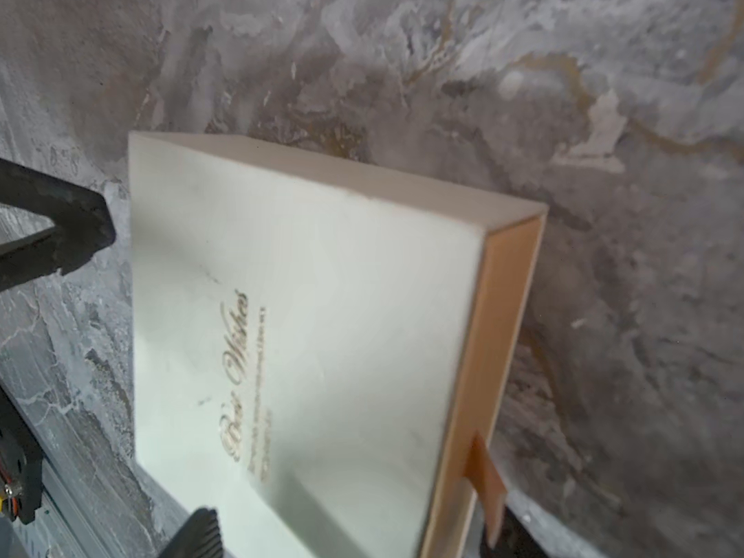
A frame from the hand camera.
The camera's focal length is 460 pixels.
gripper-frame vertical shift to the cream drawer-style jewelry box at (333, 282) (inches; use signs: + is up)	2.0
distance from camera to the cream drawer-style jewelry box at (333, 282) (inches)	3.1
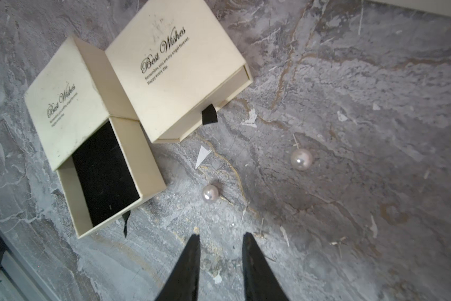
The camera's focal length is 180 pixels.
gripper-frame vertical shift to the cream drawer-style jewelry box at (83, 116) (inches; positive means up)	1.6
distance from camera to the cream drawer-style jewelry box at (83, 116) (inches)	5.7
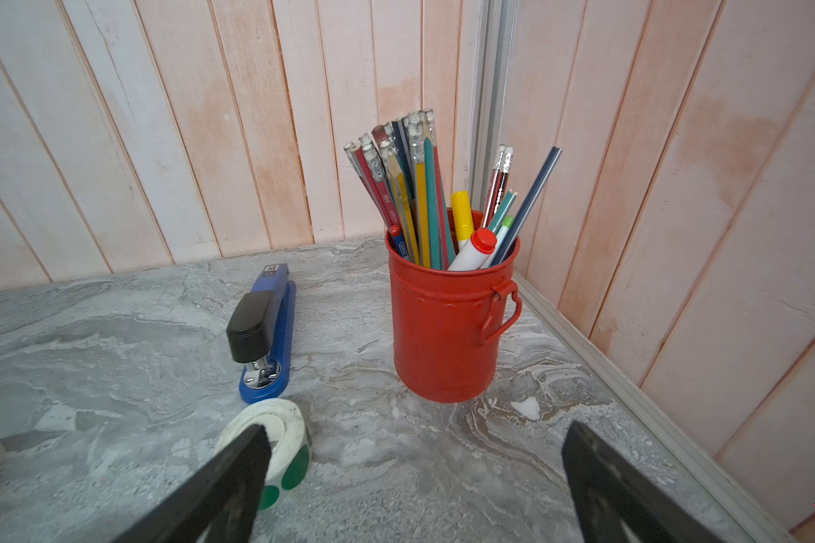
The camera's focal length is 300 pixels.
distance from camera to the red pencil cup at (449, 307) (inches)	7.6
